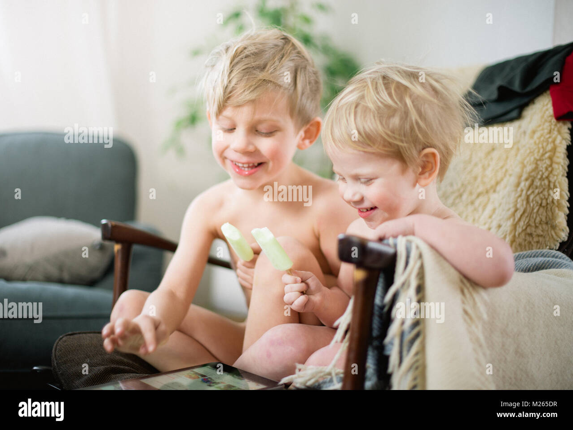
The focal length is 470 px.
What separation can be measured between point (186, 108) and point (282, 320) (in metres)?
1.54

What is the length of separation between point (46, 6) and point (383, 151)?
192 cm

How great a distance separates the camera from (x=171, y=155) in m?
2.24

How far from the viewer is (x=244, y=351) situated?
804 millimetres

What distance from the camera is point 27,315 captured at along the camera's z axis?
1143 millimetres

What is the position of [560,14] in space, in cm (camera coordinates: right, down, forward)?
(60, -44, 104)

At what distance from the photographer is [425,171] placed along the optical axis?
2.35 ft

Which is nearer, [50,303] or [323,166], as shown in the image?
[50,303]

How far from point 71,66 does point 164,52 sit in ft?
1.34

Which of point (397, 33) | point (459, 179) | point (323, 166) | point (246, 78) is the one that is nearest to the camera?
point (246, 78)

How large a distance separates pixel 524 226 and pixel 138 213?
1.79m

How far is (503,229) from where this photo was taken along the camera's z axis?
96 cm

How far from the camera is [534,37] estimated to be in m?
1.16

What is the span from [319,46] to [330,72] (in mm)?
166

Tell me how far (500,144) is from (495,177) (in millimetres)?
74

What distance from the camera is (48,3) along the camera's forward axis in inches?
78.7

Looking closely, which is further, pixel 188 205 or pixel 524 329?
pixel 188 205

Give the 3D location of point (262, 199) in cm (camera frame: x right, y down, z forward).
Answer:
(-5, -3, 95)

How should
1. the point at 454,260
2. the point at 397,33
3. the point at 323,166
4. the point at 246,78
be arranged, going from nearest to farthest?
the point at 454,260 → the point at 246,78 → the point at 397,33 → the point at 323,166

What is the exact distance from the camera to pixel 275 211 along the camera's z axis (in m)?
0.93

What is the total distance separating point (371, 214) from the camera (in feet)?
2.38

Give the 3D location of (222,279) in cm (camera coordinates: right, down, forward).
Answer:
(-24, 24, 181)

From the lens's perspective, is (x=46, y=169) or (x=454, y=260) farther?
(x=46, y=169)
